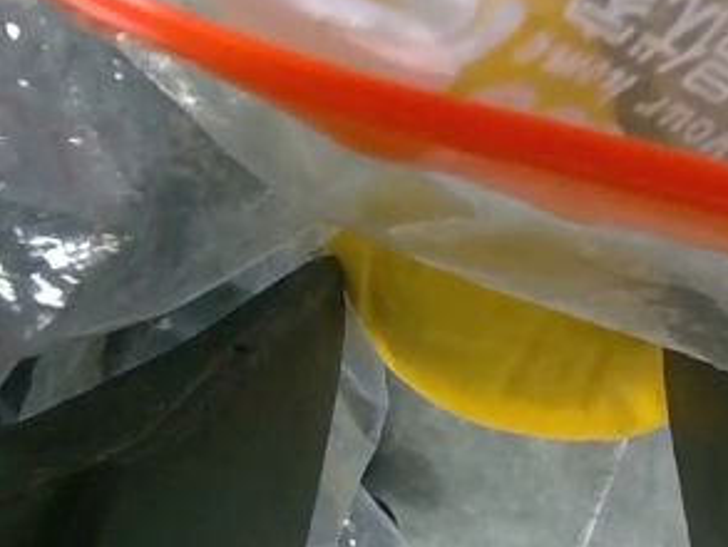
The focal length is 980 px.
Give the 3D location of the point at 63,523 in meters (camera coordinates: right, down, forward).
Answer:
(-0.019, 0.016, 0.071)

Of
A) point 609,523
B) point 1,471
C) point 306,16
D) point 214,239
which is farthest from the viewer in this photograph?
point 609,523

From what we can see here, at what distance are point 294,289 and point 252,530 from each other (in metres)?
0.035

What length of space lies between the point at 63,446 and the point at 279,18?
0.046m

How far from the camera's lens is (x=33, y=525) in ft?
0.220

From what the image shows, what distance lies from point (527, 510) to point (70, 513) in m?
0.165

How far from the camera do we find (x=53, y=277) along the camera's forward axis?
0.133 m

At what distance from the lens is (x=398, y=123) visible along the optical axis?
0.298 feet

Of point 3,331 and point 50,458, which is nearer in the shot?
point 50,458

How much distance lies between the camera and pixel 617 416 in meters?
0.141

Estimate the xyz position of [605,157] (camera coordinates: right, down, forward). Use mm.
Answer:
(22, -11, 87)

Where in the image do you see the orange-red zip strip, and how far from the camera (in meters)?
(540, 147), 0.088 meters

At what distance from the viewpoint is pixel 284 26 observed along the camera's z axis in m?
0.102

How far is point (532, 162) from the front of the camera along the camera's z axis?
8.8 centimetres

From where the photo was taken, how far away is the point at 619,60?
0.097 m

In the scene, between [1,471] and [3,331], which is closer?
[1,471]

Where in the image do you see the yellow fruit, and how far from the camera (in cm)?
(490, 359), 14.2 cm

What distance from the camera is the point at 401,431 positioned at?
0.772 feet

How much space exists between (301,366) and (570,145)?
2.18 inches
